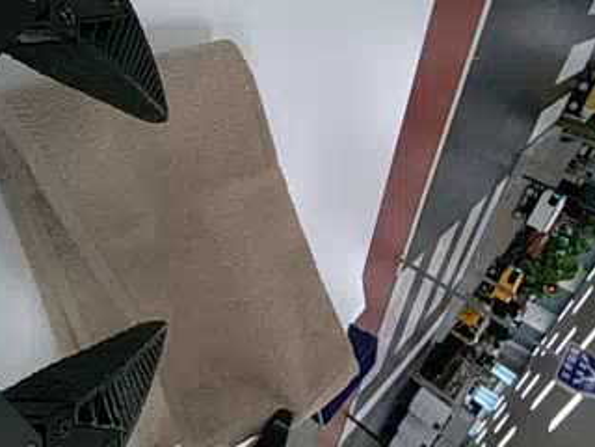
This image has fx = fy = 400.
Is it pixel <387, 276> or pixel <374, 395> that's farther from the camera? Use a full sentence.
As for pixel <387, 276> and pixel <374, 395>, the farther away is pixel <374, 395>.
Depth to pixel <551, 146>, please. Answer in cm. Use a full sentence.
The camera is separated from pixel <551, 146> by 695 cm.
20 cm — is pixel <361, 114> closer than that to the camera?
no
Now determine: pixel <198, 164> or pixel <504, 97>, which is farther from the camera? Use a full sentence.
Ranking pixel <198, 164> and pixel <504, 97> by depth, the farther comes out as pixel <504, 97>.
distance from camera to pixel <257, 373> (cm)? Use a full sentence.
Looking through the camera, pixel <257, 373> is about 33 cm away.
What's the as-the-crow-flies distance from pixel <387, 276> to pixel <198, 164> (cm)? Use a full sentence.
The Euclidean distance from pixel <387, 276> to pixel <198, 164> measures 360 cm.
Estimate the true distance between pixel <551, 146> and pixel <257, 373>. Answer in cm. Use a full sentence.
The estimated distance from pixel <257, 373> to pixel <551, 146> is 823 cm.
